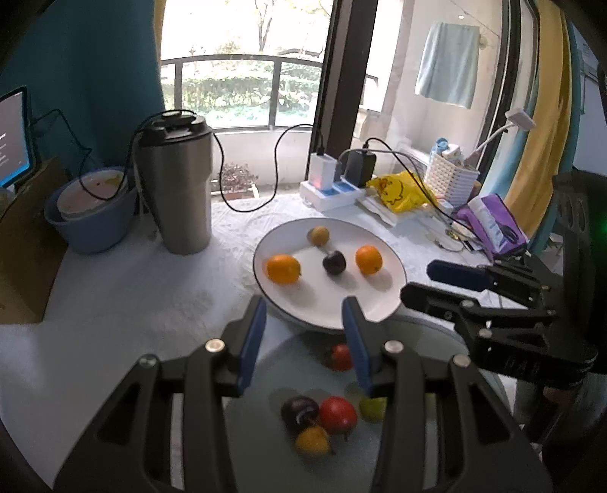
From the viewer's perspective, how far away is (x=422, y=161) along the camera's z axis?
6.419 feet

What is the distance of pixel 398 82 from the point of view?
166.6 cm

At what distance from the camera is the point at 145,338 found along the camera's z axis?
0.180m

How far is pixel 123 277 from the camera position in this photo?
0.228 meters

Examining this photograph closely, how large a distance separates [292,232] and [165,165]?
180mm

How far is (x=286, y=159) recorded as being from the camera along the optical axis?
1913mm

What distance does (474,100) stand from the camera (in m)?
0.992

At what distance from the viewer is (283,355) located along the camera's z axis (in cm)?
19.7

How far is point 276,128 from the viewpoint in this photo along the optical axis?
1774 millimetres

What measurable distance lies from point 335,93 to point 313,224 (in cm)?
29.7

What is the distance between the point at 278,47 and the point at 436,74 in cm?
120.6

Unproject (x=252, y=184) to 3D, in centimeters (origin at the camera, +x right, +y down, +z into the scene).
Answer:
(-37.8, -45.9, 171.7)

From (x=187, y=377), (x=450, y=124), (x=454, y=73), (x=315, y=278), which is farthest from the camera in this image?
(x=450, y=124)

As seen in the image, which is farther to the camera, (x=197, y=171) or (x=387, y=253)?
(x=387, y=253)

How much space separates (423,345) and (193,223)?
0.301 meters

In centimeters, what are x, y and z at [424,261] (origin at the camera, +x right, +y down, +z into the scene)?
(19.3, 2.6, 32.7)

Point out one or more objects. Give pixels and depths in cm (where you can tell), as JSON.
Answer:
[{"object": "grey round tray", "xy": [266, 451]}, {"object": "red fruit", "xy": [340, 357], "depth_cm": 17.7}]

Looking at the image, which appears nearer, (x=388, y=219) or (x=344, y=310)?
(x=344, y=310)
